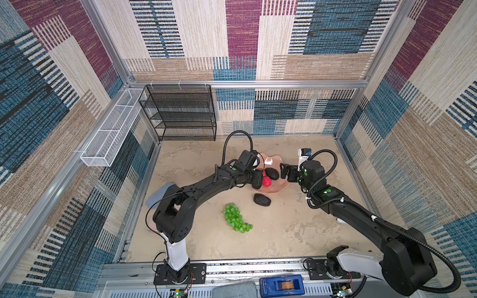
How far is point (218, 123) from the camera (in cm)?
118.4
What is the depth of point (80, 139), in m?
0.68
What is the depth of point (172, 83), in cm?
95.7
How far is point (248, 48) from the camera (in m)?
0.84
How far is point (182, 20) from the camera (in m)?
0.75
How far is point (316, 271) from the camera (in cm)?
74.4
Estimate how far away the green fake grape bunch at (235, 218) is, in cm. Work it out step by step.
Real span ≈ 14.3 cm
Edge pixels: (225, 206), (245, 231)
Span in pixels = √((245 − 225)² + (231 − 206)²) = 32 px
Focal length ≈ 190 px
Distance = focal length × real span ÷ span in pixels = 190 × 14.3 ÷ 32 = 84.9 cm
